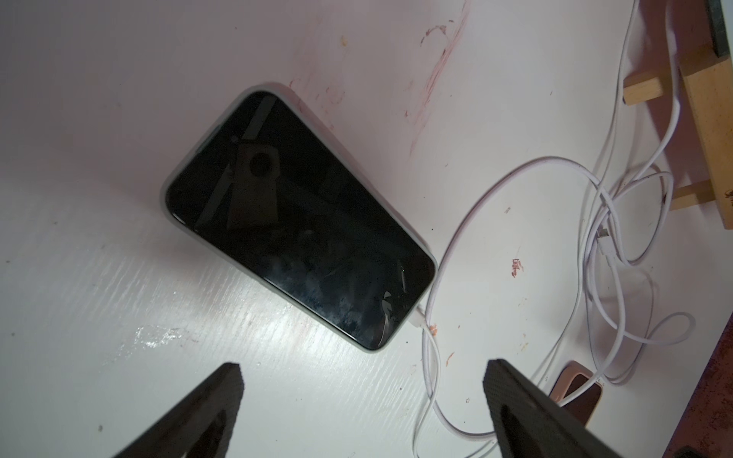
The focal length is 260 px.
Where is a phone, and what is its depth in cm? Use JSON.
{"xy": [265, 193], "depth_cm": 12.6}
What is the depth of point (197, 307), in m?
0.132
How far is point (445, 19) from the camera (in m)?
0.155
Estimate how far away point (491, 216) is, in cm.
19.8
